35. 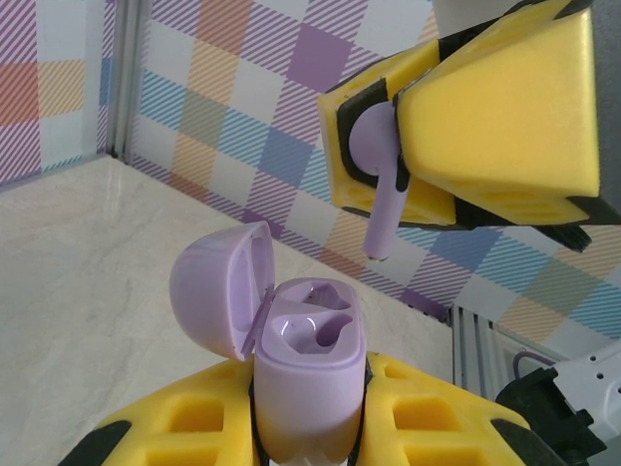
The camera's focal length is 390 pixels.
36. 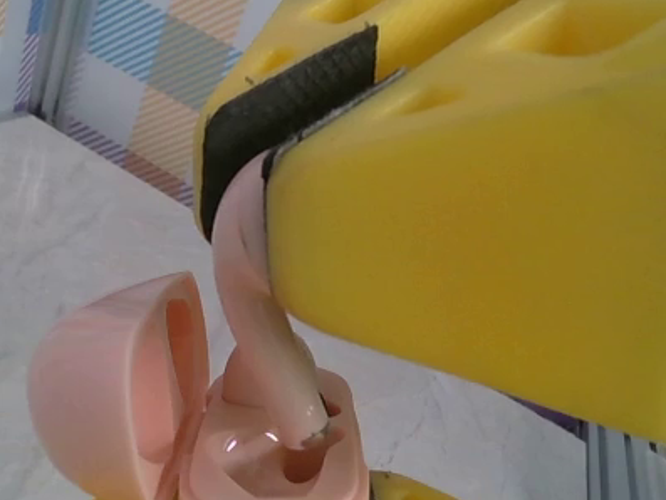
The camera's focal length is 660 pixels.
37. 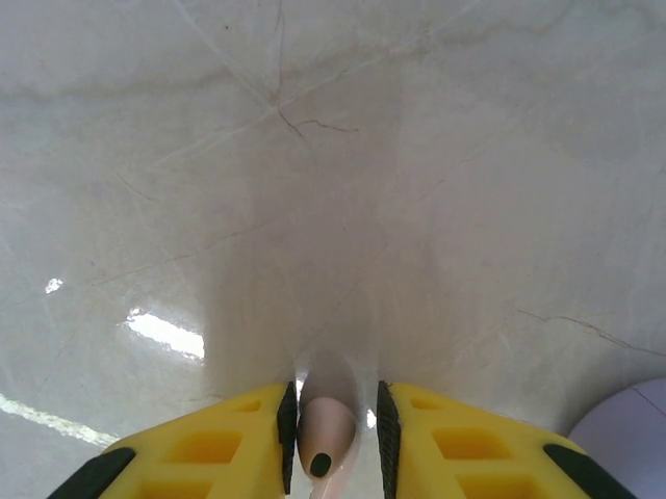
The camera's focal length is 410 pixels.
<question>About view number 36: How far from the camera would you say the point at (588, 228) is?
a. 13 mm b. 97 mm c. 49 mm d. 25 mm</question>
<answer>c</answer>
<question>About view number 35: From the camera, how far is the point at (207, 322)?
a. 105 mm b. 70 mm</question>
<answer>b</answer>
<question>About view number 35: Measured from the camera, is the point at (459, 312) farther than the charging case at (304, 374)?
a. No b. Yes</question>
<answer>b</answer>
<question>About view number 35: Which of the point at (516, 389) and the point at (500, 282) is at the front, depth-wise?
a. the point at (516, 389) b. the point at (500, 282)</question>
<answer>a</answer>
